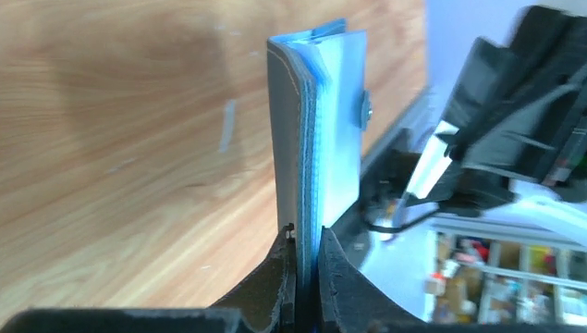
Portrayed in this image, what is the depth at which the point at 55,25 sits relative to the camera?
0.158m

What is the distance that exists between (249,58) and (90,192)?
0.133m

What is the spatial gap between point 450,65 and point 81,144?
697mm

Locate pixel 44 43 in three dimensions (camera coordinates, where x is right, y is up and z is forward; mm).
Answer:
(-93, 46, 155)

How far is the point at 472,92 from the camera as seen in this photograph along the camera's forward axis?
0.209 meters

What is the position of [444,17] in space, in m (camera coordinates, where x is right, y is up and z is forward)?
(0.265, 0.262, 0.702)

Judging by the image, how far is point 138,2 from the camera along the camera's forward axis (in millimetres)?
189

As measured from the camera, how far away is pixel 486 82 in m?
0.207

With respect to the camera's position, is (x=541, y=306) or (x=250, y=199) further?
(x=541, y=306)

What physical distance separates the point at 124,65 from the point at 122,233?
7.7cm

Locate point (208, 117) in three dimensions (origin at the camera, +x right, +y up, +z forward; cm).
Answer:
(-4.8, 2.8, 23.3)

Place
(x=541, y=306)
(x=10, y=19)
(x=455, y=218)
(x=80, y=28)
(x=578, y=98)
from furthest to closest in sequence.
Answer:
(x=541, y=306) → (x=455, y=218) → (x=578, y=98) → (x=80, y=28) → (x=10, y=19)

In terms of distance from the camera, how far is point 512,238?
2.522 ft

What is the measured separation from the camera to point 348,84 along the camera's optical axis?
176 millimetres

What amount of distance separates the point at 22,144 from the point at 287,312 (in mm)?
127

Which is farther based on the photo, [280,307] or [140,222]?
[140,222]

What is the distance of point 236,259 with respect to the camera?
0.265 metres

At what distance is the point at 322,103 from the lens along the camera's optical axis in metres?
0.093

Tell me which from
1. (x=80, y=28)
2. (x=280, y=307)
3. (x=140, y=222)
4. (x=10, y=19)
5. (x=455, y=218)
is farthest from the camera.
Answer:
(x=455, y=218)

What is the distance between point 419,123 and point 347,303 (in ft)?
2.124

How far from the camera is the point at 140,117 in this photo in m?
0.193

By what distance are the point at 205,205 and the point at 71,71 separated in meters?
0.101

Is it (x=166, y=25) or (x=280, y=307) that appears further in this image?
(x=166, y=25)
